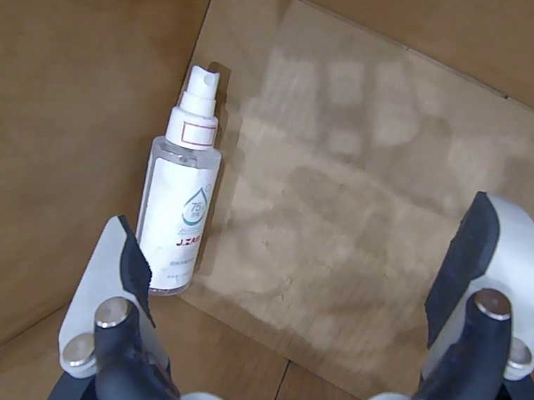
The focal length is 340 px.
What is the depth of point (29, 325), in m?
0.180
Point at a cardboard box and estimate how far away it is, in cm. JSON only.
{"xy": [47, 21], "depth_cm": 11.3}
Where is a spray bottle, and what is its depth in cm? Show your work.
Pixel: (181, 192)
Endpoints: (146, 173), (215, 188)
Apparent span = √((215 - 146)² + (188 - 173)²) = 71 px
Actual span ≈ 4.0 cm
Depth = focal length × actual span / apparent span = 340 × 4.0 / 71 = 19.2 cm
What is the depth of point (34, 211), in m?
0.149
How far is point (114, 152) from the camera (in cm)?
18.0
